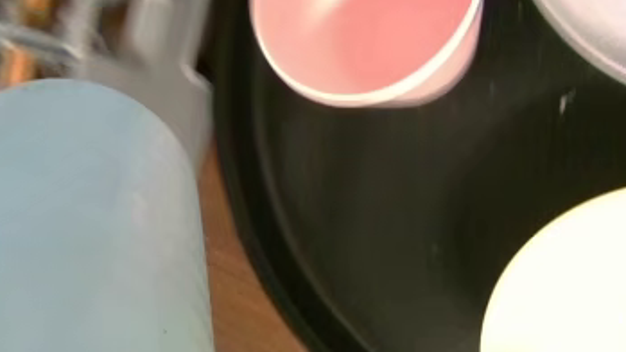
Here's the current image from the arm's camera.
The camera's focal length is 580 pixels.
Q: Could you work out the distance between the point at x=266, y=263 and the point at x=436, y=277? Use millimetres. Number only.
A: 80
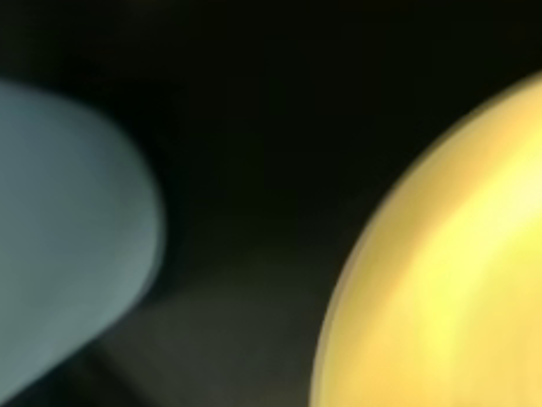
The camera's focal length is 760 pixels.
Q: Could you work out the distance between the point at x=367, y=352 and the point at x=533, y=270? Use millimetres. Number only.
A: 43
